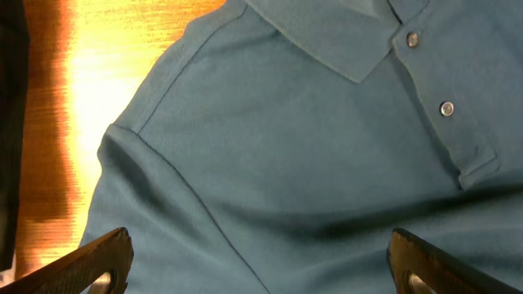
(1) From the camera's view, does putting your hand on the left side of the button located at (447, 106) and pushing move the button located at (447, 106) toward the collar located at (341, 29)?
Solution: No.
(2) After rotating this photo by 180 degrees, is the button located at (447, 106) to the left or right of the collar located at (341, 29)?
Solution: Left.
